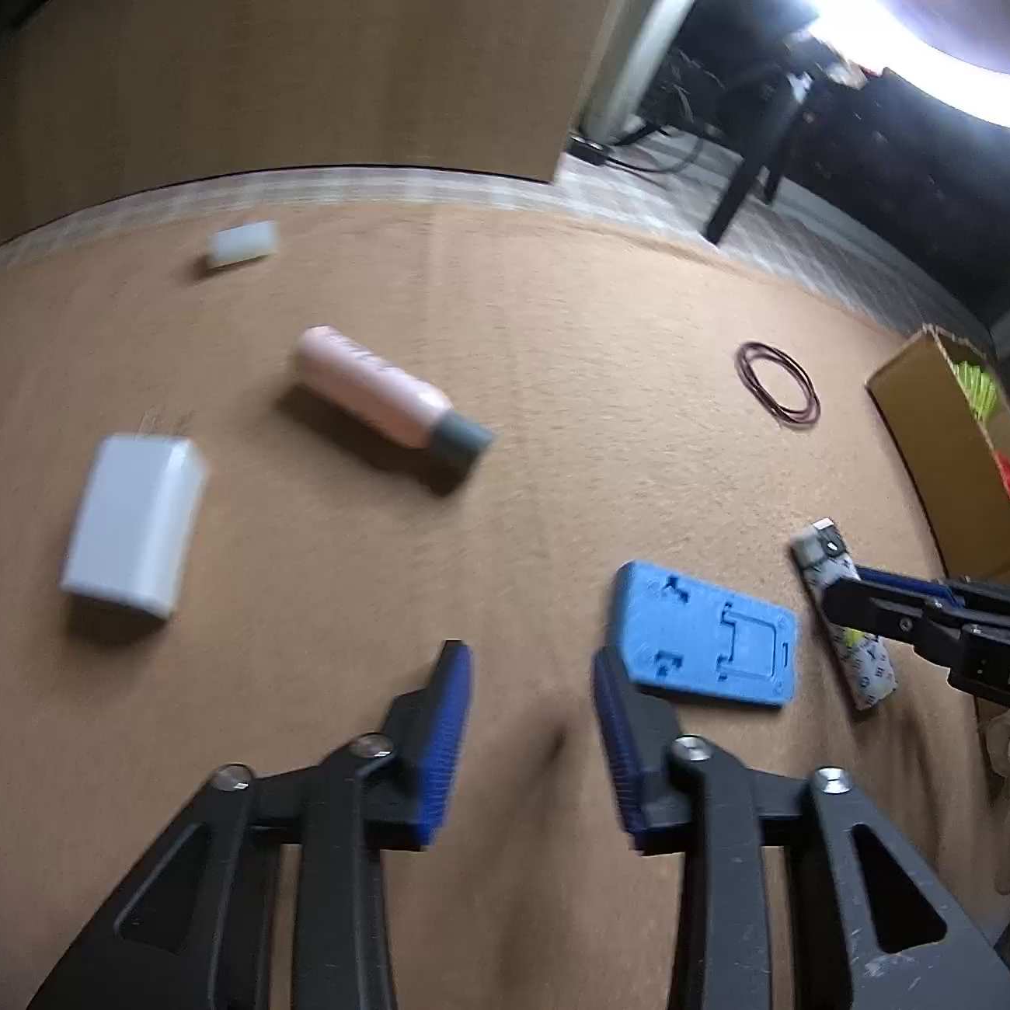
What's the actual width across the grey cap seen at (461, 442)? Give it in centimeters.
1.6 centimeters
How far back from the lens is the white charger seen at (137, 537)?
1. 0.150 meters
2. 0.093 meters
2. 0.093 meters
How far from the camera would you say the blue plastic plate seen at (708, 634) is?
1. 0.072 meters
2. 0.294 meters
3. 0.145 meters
3. 0.145 meters
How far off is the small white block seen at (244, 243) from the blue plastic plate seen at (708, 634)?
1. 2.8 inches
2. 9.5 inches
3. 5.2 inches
2. 9.5 inches
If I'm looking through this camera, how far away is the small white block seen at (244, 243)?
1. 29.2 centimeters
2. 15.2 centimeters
2. 15.2 centimeters
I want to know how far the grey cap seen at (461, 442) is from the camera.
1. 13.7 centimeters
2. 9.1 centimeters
1. 13.7 centimeters
